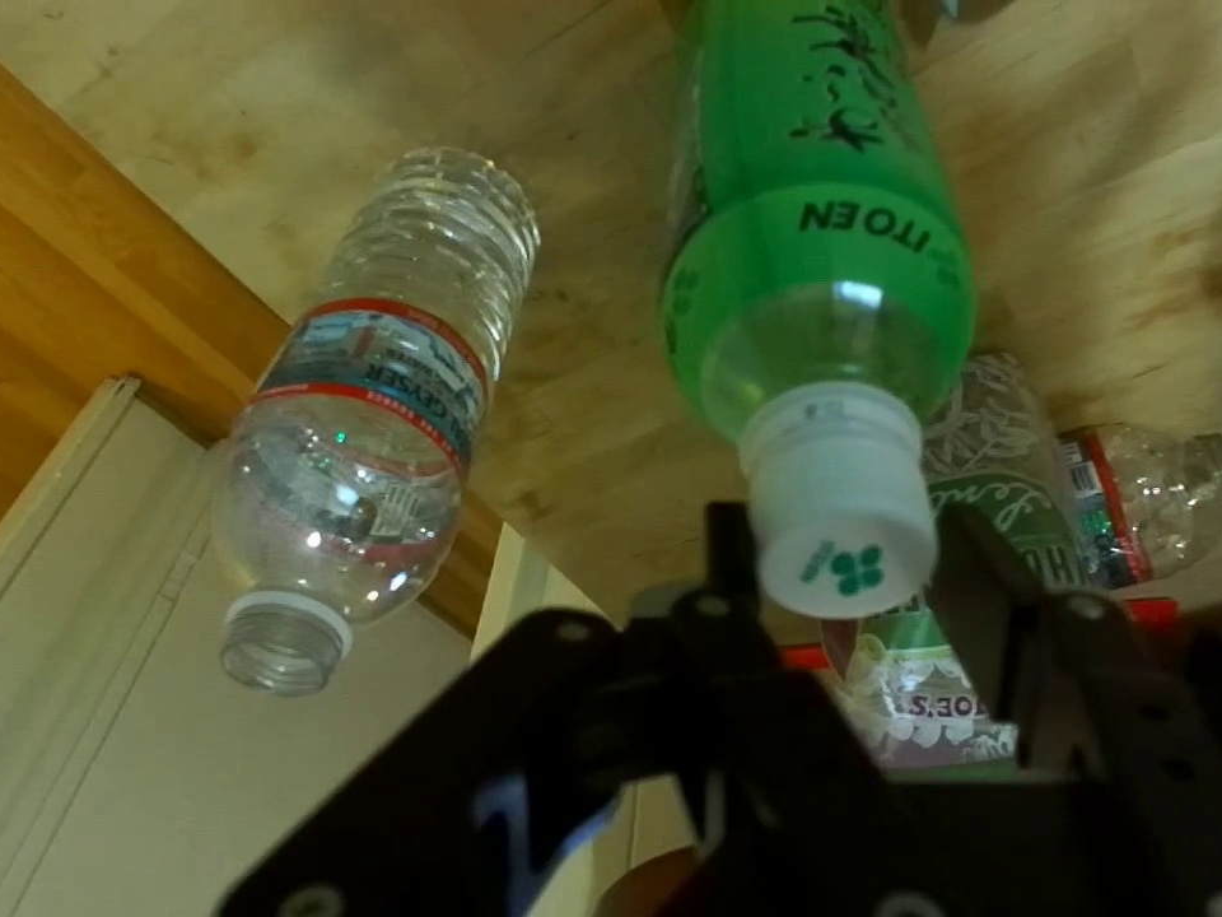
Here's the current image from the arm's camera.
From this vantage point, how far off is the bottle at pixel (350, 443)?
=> That's 23.2 centimeters.
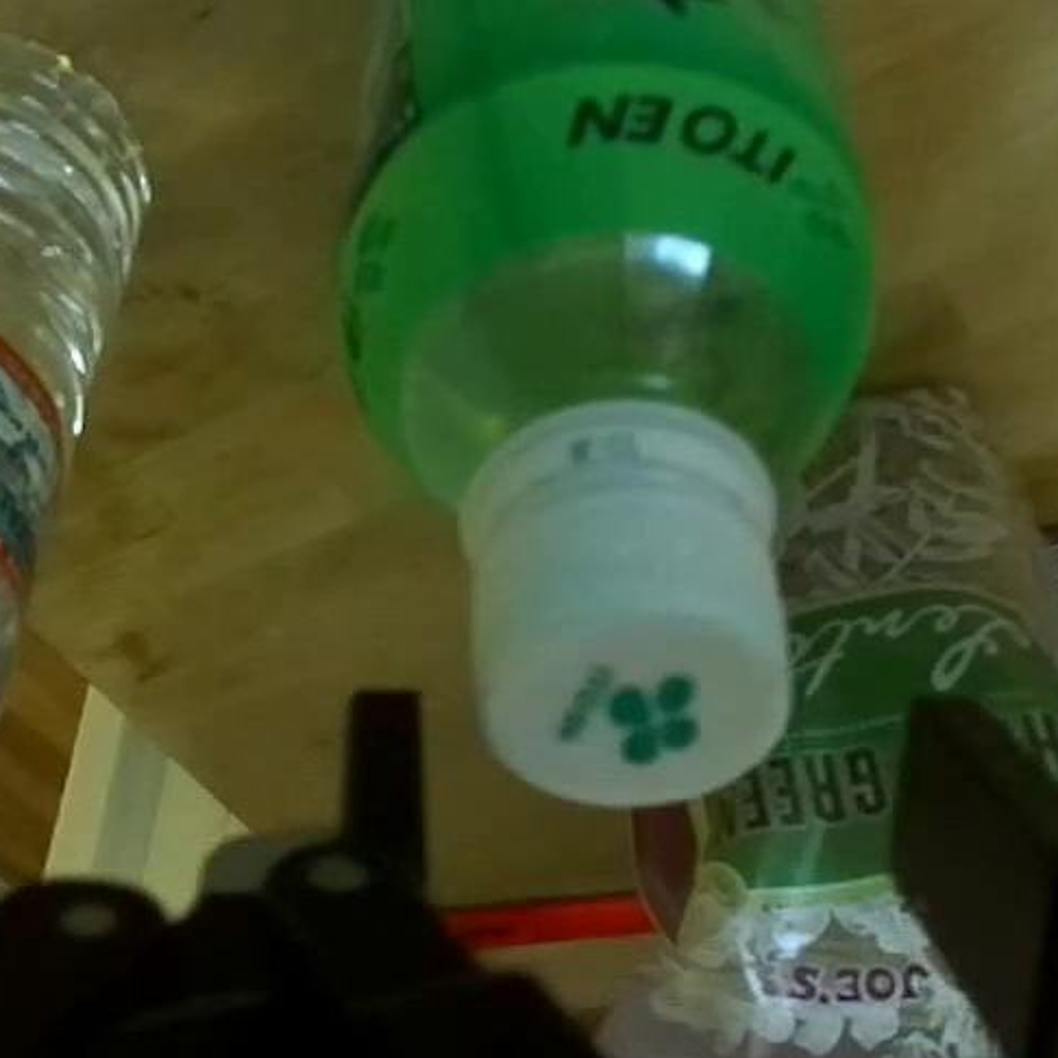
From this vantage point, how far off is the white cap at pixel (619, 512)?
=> That's 14.5 centimeters.
